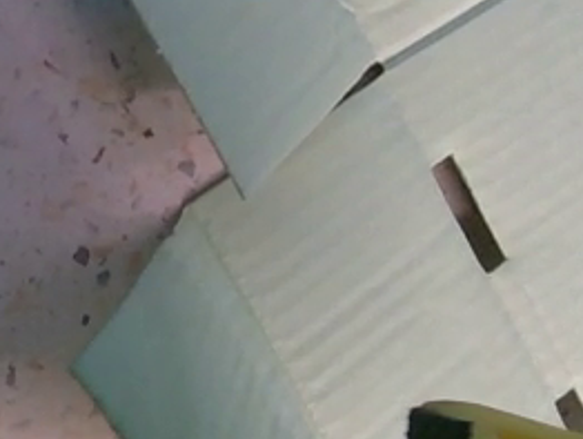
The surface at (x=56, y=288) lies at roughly 11.3 centimeters from the camera.
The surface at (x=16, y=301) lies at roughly 10.9 centimeters from the camera.
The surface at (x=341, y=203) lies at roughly 14.2 centimeters from the camera.
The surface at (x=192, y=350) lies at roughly 12.6 centimeters from the camera.
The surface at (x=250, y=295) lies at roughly 13.2 centimeters from the camera.
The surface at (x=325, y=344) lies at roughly 14.3 centimeters from the camera.
